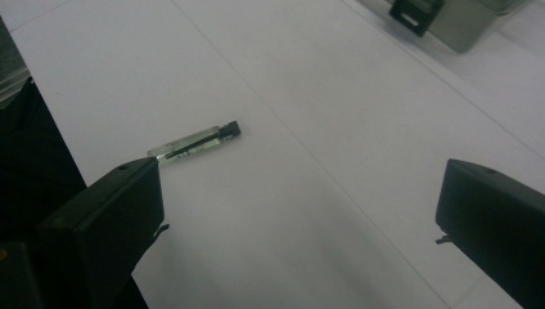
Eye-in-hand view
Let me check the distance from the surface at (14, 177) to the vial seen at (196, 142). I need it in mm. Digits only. 201
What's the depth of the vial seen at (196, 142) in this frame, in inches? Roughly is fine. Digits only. 6
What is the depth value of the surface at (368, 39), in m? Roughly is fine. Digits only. 0.18
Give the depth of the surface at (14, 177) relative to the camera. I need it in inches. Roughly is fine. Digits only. 9
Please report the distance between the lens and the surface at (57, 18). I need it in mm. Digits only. 204
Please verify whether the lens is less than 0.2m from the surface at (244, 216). yes
